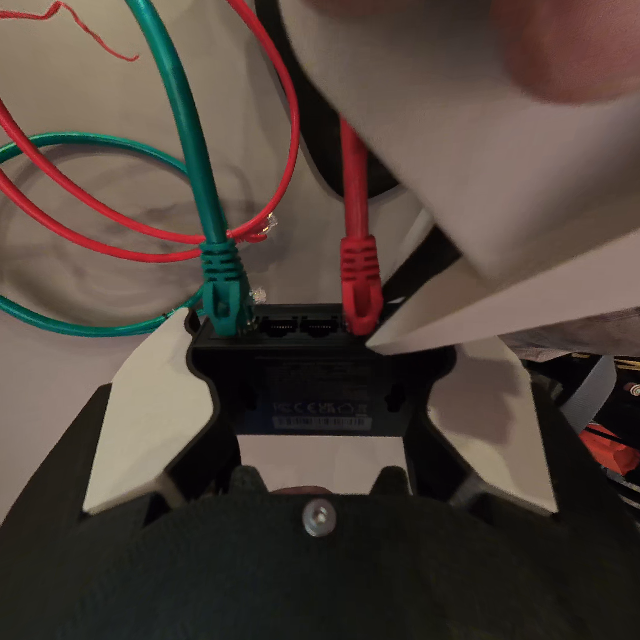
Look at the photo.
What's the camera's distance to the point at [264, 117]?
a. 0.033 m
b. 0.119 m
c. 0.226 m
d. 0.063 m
c
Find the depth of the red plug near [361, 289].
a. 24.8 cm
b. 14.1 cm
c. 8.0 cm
c
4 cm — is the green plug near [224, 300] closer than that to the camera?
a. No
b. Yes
a
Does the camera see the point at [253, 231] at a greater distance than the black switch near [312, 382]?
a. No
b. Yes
b
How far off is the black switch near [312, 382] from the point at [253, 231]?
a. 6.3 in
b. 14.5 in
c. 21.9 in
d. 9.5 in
a
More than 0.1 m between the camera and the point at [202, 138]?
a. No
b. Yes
a
